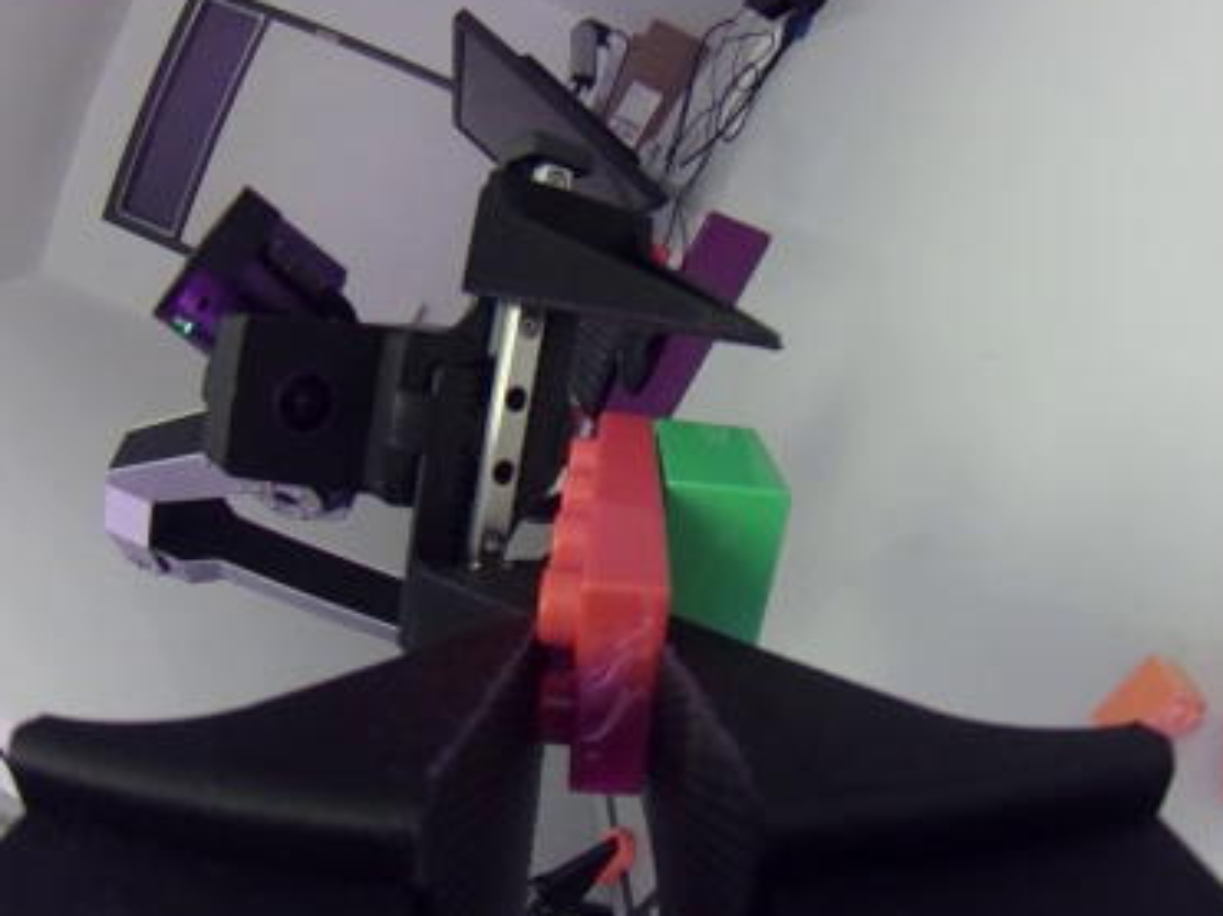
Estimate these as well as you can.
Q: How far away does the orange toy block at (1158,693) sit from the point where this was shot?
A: roughly 184 millimeters
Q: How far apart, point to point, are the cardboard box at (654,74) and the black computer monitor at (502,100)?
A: roughly 1269 millimeters
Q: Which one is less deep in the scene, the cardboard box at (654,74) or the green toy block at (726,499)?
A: the green toy block
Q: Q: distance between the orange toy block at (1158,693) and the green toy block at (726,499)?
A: roughly 181 millimeters
